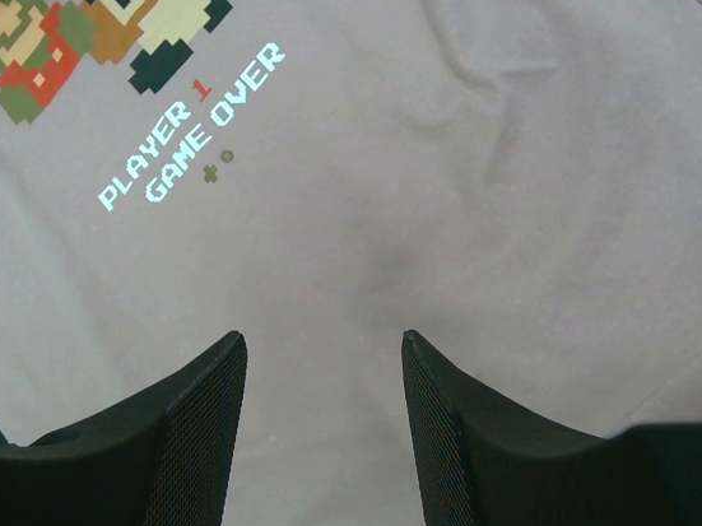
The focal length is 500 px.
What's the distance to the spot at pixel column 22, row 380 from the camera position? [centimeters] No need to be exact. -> 31 cm.
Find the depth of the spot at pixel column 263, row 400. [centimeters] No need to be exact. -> 27 cm.
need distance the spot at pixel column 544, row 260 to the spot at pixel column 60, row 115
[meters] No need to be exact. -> 0.30 m.
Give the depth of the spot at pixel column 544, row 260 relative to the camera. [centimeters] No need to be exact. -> 25 cm.
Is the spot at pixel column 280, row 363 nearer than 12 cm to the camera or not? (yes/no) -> No.
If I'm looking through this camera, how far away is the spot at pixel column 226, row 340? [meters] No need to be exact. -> 0.14 m.
